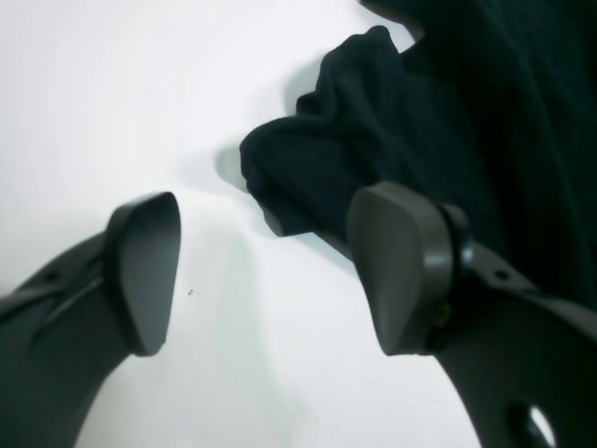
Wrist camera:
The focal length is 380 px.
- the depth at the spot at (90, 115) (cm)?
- Roughly 22.3 centimeters.
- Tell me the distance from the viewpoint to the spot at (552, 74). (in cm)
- Roughly 26.2 centimeters from the viewpoint.
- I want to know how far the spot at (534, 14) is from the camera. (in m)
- I'd say 0.281 meters.
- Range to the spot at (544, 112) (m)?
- Estimated at 0.233 meters.
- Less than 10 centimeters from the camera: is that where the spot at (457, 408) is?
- nope
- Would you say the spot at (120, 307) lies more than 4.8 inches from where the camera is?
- nope
